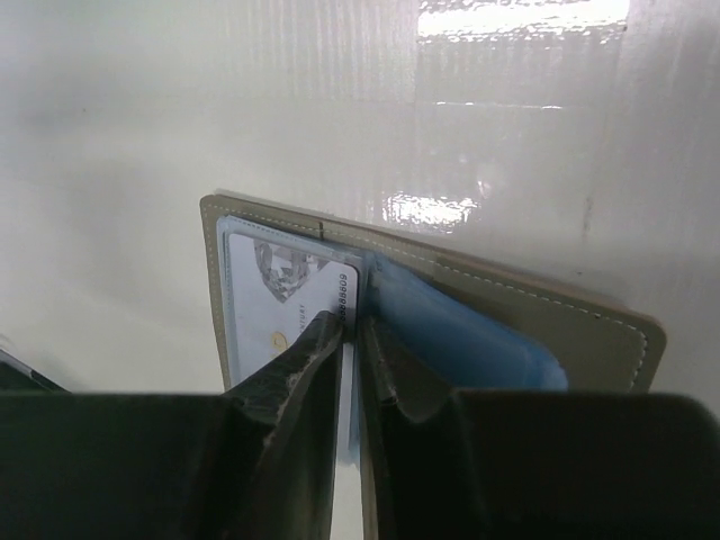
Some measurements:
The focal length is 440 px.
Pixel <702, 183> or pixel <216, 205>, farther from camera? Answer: Pixel <216, 205>.
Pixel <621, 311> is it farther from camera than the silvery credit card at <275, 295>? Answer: No.
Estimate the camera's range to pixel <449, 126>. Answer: 12.0 cm.
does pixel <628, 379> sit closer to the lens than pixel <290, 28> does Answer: Yes.
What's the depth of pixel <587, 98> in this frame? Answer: 10.2 cm.
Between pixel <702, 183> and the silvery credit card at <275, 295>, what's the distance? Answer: 12.8 cm.
